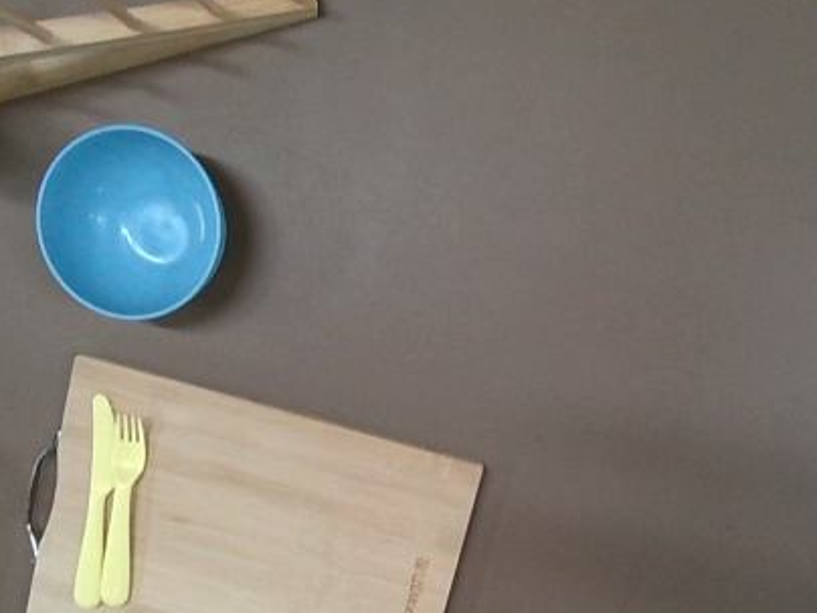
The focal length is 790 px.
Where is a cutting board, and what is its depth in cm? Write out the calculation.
Location: (296, 539)
Opposite edges: (56, 496), (445, 603)
Size in pixels = √((445 − 56)² + (603 − 496)²) = 403 px
True size ≈ 32.4 cm
Depth = focal length × true size ÷ size in pixels = 790 × 32.4 ÷ 403 = 63.5 cm
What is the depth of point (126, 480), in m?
0.613
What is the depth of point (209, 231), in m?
0.576
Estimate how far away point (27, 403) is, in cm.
62.3
